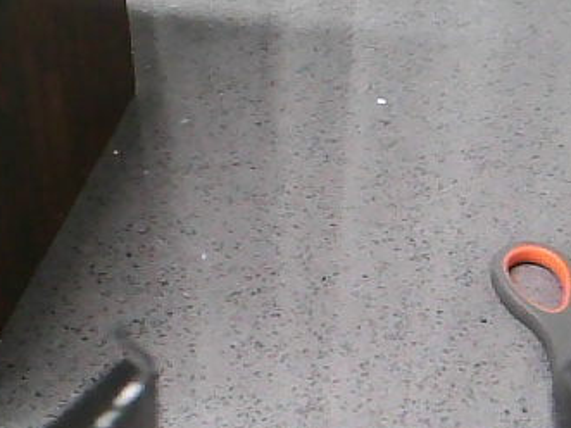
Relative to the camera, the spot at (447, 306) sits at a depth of 38.3cm.
